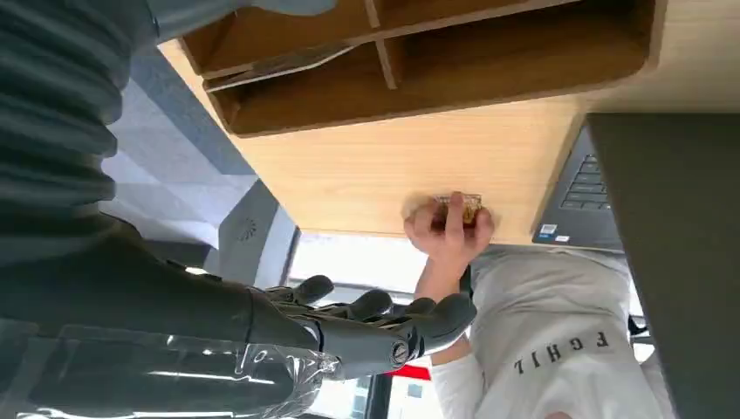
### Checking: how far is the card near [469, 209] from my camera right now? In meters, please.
approx. 0.507 meters

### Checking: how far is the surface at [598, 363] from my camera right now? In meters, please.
approx. 0.795 meters

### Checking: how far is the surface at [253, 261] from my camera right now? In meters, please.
approx. 1.269 meters

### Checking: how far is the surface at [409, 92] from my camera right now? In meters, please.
approx. 0.174 meters

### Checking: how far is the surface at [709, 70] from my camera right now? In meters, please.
approx. 0.273 meters

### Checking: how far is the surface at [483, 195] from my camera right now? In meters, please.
approx. 0.480 meters

